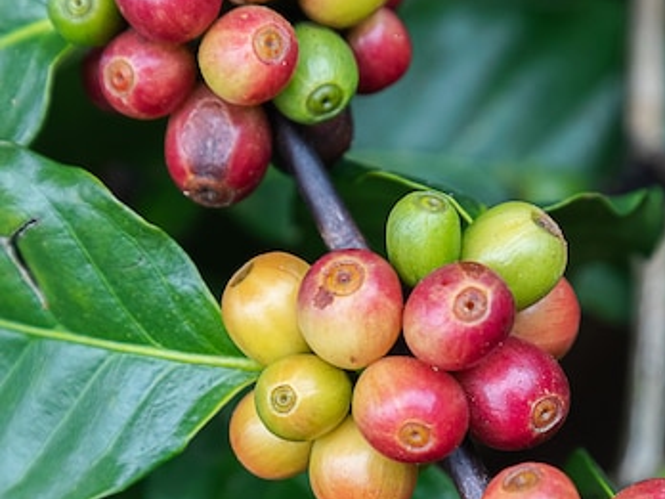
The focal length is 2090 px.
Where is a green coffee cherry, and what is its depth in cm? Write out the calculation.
Pixel: (518, 247)
Opposite edges: (478, 215), (557, 280)
Apparent span = sqrt((557 - 478)**2 + (280 - 215)**2) = 102 px
True span ~ 1.3 cm
Depth = focal length * true span / apparent span = 2090 * 1.3 / 102 = 26.6 cm
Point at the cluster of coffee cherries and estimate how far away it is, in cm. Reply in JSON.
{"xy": [235, 20], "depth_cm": 27.0}
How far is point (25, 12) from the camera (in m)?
0.30
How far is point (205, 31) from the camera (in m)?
0.28
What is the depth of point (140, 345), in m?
0.29
